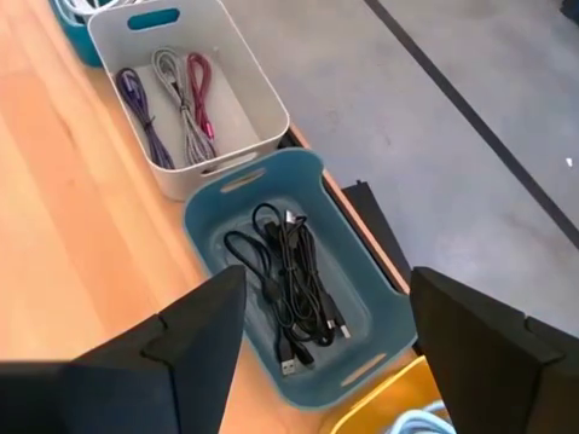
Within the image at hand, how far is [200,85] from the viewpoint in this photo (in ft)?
1.509

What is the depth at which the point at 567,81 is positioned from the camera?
1925 millimetres

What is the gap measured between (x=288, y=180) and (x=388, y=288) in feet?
0.468

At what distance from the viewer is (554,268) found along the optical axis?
1489 mm

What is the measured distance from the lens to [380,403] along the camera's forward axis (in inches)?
14.18

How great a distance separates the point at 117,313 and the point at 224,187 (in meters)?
0.150

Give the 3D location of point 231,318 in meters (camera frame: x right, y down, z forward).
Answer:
(-0.013, 0.023, 0.088)

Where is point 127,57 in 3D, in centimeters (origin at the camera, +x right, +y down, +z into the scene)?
(-18.0, -17.8, 43.7)

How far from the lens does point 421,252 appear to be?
141.5 cm

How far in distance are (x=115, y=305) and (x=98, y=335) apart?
0.094ft

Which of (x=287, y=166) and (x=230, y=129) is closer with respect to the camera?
(x=287, y=166)

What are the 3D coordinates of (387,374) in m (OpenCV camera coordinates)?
(0.086, 0.137, 0.341)

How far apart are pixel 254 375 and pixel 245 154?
20.3cm

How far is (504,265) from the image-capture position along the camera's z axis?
145.7 cm

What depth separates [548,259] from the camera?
1.500 metres

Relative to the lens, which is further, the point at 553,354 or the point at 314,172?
the point at 314,172

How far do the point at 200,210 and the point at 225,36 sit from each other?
21.3 cm

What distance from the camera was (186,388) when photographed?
64 mm

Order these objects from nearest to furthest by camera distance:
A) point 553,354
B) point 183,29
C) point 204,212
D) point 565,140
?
point 553,354 → point 204,212 → point 183,29 → point 565,140

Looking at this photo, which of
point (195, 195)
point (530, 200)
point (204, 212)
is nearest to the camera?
point (195, 195)

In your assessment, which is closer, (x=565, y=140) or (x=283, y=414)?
(x=283, y=414)

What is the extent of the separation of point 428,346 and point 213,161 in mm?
286

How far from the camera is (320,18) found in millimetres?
1773
